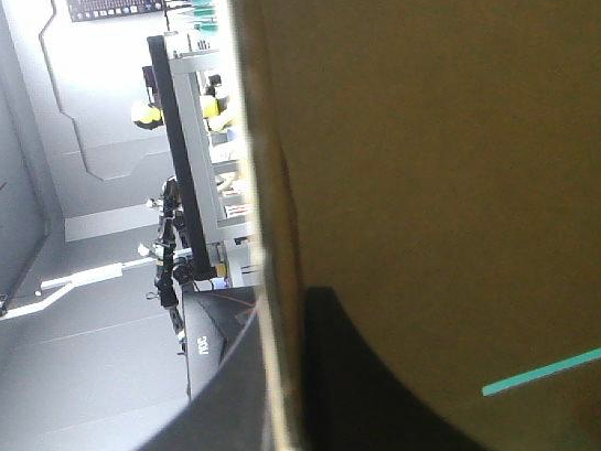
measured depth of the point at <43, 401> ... 2.71 meters
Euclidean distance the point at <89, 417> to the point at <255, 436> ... 2.85 meters
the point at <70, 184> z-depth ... 3.76 meters
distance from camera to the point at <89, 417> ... 2.61 meters
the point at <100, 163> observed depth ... 3.77 meters
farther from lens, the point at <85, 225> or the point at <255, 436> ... the point at <85, 225>
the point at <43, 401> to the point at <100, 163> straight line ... 1.67 meters
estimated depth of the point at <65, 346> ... 3.05 meters
